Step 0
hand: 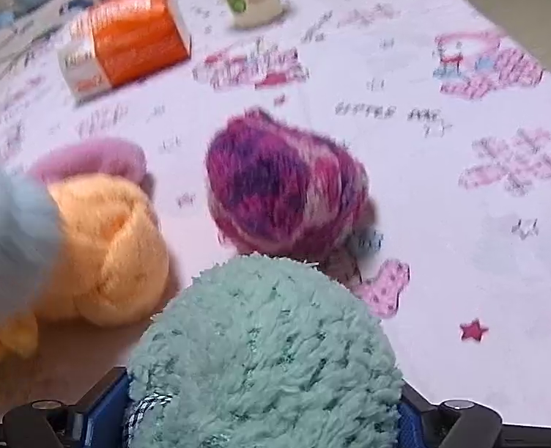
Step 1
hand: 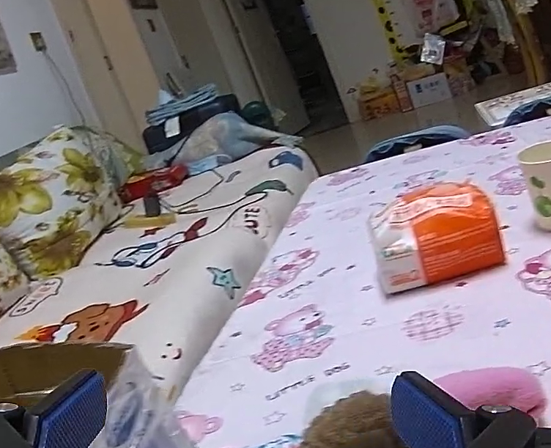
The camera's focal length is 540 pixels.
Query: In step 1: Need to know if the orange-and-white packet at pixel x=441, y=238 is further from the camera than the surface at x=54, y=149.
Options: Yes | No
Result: No
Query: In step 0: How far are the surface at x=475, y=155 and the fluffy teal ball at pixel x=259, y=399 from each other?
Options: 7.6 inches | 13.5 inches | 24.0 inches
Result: 7.6 inches
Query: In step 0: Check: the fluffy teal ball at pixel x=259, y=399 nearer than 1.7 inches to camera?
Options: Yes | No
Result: No
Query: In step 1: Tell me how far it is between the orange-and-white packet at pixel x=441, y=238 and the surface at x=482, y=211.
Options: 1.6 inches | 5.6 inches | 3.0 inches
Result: 1.6 inches
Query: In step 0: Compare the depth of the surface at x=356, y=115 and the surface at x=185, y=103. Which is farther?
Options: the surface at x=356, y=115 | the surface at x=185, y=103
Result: the surface at x=185, y=103
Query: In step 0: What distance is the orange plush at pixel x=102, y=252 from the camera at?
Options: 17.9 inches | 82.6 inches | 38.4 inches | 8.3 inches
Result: 8.3 inches
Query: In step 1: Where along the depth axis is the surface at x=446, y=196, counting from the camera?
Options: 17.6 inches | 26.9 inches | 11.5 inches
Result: 17.6 inches
